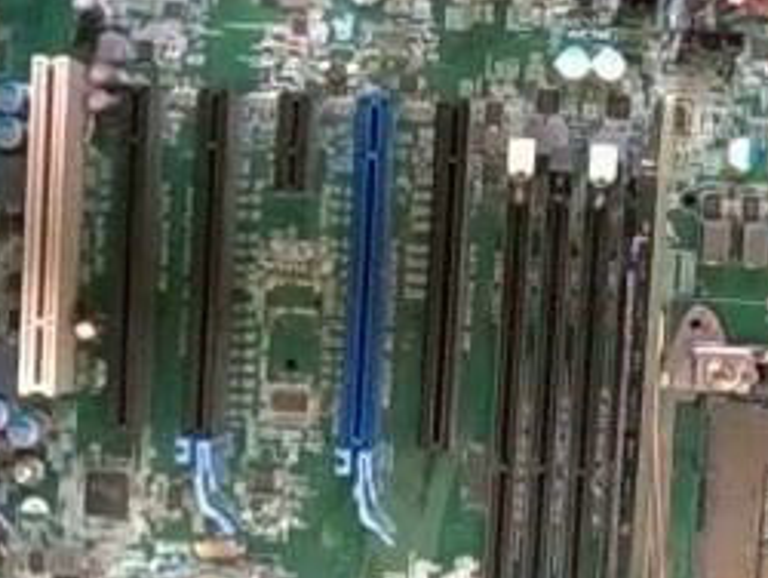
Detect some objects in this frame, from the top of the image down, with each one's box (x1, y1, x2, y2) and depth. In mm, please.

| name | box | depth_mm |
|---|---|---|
| beige pci slot | [18, 55, 89, 397] | 298 |
| black pcie slot | [104, 86, 163, 430] | 307 |
| blue pcie slot | [338, 92, 396, 544] | 308 |
| black ram slot | [184, 92, 233, 434] | 310 |
| black ram slot | [273, 92, 313, 194] | 308 |
| black pcie slot | [418, 101, 470, 449] | 309 |

